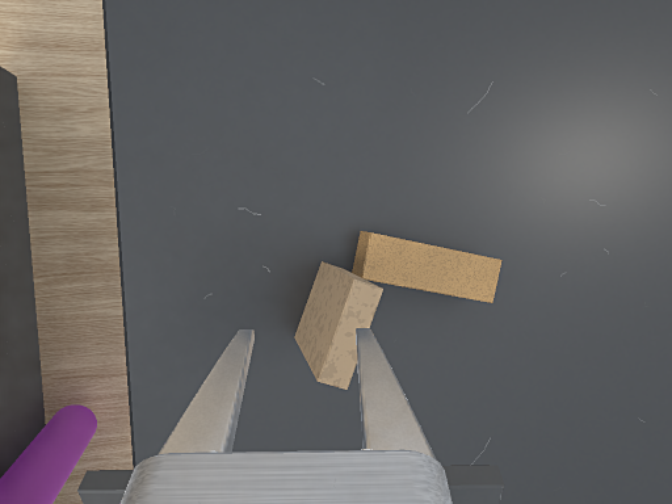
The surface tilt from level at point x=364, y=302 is 0 deg.
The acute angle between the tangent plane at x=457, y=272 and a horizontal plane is 0 deg.
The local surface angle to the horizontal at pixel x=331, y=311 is 90 deg.
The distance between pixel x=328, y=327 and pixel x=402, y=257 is 7 cm.
